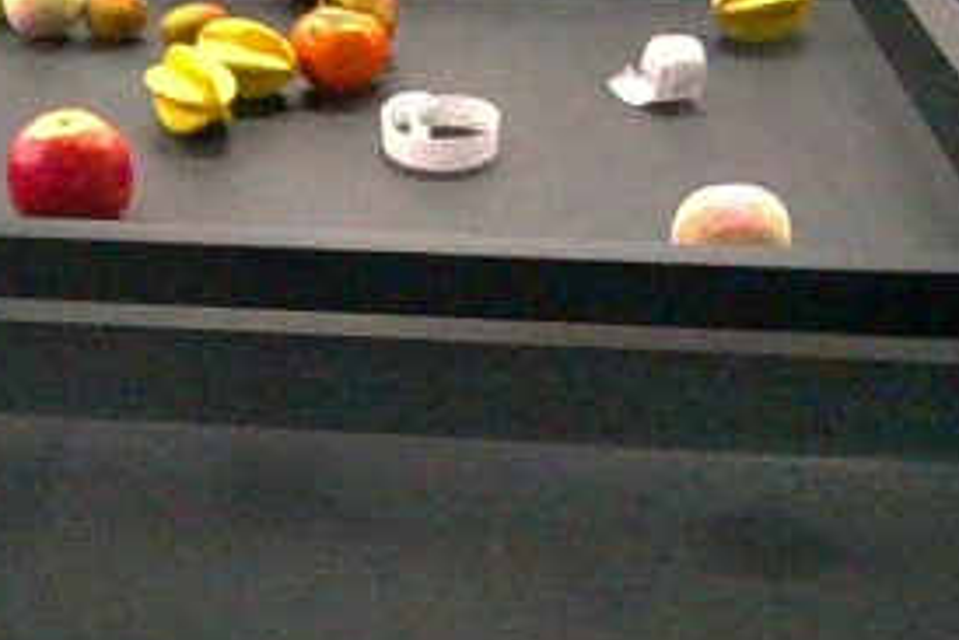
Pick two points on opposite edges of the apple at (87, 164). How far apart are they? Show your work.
Actual span ≈ 9.0 cm
Edge pixels: (8, 164), (131, 164)
Span in pixels = 131 - 8 = 123 px
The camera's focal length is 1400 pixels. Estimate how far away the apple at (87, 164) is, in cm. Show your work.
Distance = focal length × actual span / span in pixels = 1400 × 9.0 / 123 = 102.4 cm
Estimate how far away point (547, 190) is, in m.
1.114
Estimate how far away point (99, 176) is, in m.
1.033
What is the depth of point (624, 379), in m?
0.803
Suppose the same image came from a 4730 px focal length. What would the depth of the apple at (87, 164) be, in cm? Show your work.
Distance = focal length × actual span / span in pixels = 4730 × 9.0 / 123 = 346.1 cm
